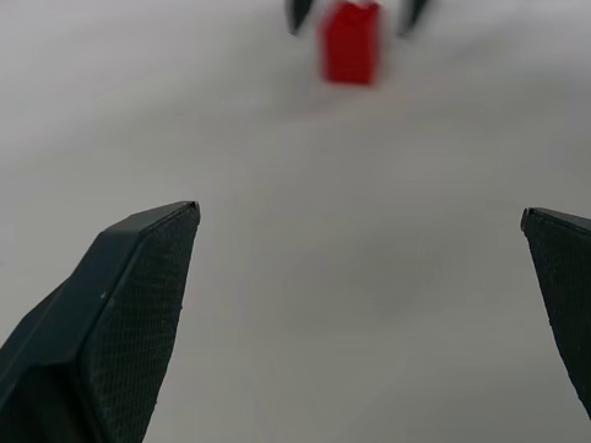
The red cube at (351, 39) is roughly 0.034 meters across.
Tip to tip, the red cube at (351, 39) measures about 0.048 meters.
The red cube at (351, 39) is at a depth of 0.274 meters.
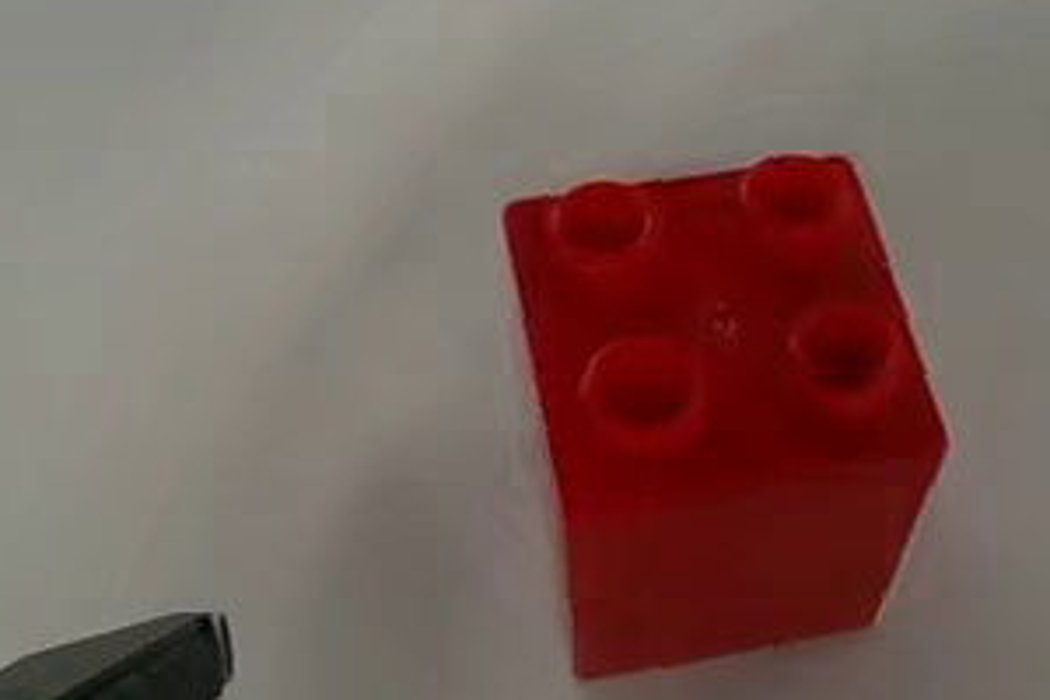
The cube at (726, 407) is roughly 0.032 meters across.
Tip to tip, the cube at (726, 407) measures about 0.045 meters.
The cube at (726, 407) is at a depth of 0.113 meters.
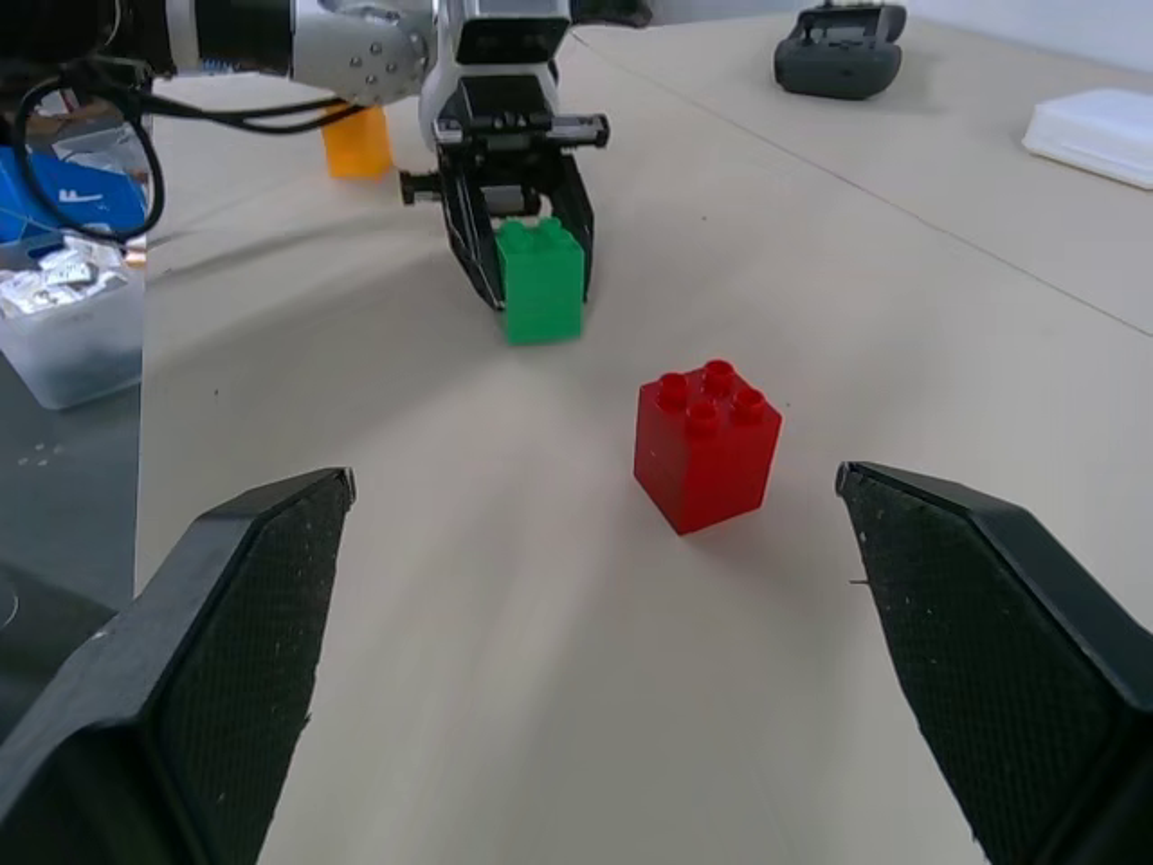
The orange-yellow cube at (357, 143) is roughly 0.038 meters across.
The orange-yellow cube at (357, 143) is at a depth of 0.426 meters.
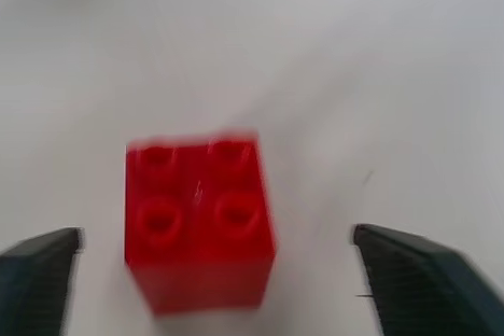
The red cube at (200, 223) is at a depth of 0.099 meters.
